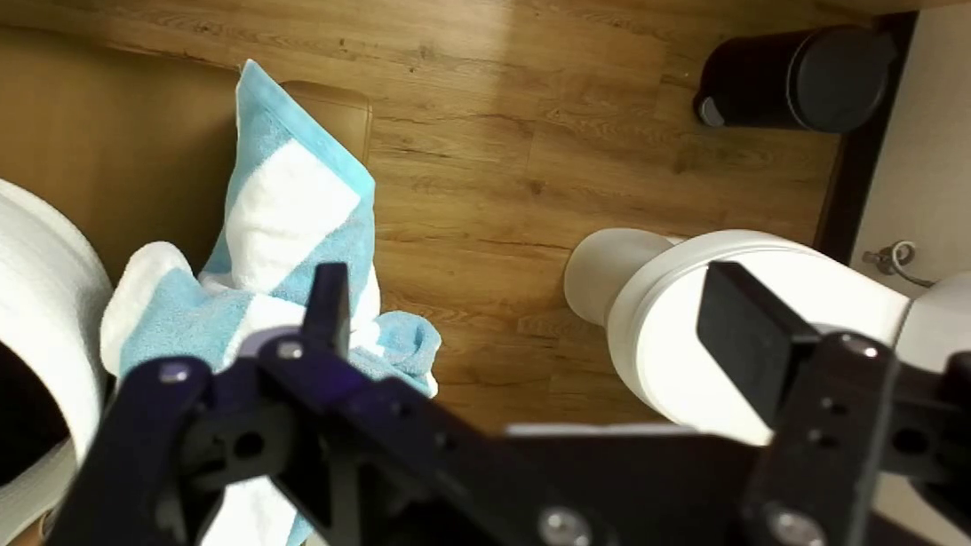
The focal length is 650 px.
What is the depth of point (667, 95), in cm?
145.5
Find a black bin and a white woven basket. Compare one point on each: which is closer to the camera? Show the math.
Black bin: at (795, 81), depth ≈ 120.4 cm
White woven basket: at (26, 263), depth ≈ 61.7 cm
Comparison: 61.7 < 120.4
Closer to the camera: white woven basket
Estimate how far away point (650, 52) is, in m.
1.43
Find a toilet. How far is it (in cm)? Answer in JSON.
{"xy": [661, 332], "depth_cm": 105.7}
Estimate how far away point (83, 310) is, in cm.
66.6
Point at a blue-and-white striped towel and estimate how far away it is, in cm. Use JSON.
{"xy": [296, 200], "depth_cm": 63.8}
